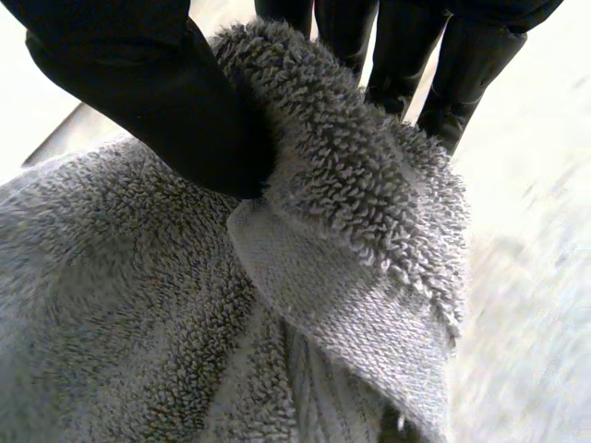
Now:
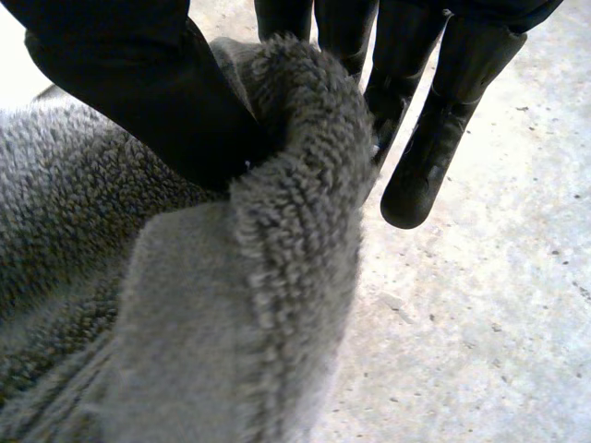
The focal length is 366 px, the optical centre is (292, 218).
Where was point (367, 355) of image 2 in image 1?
[483, 297]
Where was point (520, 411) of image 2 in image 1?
out of view
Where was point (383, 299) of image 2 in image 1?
[503, 240]
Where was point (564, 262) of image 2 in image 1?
out of view
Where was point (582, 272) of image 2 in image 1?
out of view
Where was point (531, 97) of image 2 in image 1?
out of view
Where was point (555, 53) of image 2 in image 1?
out of view
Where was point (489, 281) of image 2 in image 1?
out of view
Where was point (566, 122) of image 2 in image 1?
out of view
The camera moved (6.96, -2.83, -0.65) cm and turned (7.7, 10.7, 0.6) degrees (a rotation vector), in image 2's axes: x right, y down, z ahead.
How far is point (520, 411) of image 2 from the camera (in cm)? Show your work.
Same point in image 1: out of view, so can't triangulate
Estimated depth ≈ 57.7 cm
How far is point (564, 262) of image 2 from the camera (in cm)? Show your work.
Same point in image 1: out of view, so can't triangulate
Estimated depth ≈ 64.9 cm
